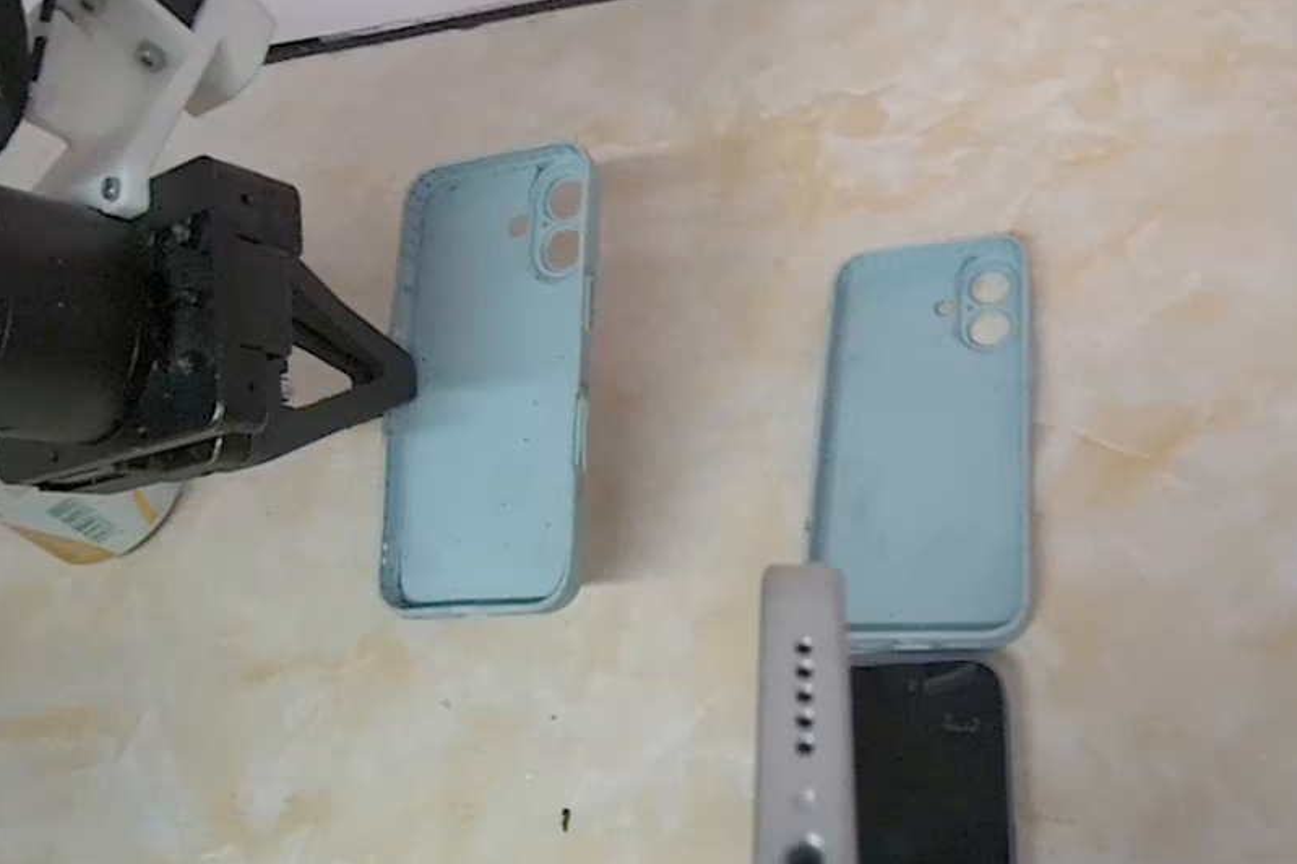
Q1. What is the depth value of the empty blue case in m? Just the number.
A1. 0.364

Q2. Give an estimate of the overall length of the empty blue case. [m] Just the number.
A2. 0.149

Q3. How much distance separates the camera from the pale phone in m? Just the number.
A3. 0.093

